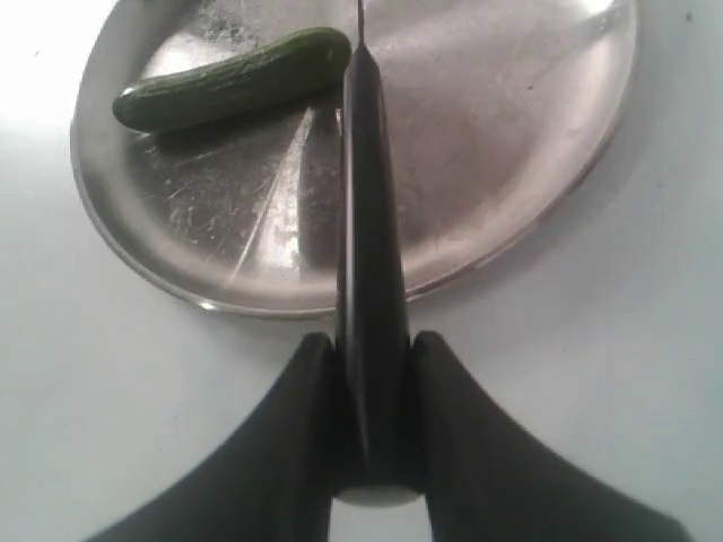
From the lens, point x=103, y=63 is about 31 cm away.
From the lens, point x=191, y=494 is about 7 cm away.
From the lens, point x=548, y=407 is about 18 cm away.
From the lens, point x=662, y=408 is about 18 cm away.
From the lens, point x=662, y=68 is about 24 cm away.
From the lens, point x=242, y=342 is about 22 cm away.
